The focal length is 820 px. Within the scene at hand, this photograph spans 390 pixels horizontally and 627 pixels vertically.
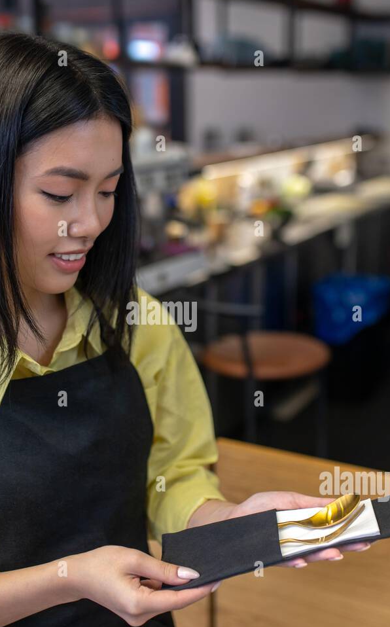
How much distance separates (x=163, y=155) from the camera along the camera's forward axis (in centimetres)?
320

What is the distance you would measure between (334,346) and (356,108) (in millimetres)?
3260

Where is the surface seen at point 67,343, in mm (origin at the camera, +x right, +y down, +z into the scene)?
(-173, 41, 1100)

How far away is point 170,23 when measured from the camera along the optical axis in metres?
6.86

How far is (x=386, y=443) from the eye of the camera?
12.3 ft

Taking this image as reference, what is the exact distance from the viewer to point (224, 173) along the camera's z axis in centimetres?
480

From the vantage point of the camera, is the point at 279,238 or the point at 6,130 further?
the point at 279,238

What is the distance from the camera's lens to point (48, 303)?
44.2 inches

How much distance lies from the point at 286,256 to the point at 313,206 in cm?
117

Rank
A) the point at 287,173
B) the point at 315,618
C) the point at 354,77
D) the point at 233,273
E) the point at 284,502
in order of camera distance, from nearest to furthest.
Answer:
the point at 284,502
the point at 315,618
the point at 233,273
the point at 287,173
the point at 354,77

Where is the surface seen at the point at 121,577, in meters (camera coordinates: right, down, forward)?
(-0.08, 0.30, 0.91)

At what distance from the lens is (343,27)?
22.1 ft

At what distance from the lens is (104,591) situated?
3.01 ft

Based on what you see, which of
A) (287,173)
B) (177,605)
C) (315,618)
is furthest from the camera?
(287,173)

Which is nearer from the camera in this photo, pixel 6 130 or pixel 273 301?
pixel 6 130

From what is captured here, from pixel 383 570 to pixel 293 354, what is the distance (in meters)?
1.82

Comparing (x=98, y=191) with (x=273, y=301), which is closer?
(x=98, y=191)

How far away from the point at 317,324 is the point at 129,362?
3351 mm

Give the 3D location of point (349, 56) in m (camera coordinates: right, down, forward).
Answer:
(1.13, -1.89, 6.13)

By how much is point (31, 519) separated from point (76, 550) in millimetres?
84

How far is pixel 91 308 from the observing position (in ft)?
3.74

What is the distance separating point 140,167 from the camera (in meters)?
3.02

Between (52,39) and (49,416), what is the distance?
19.0 inches
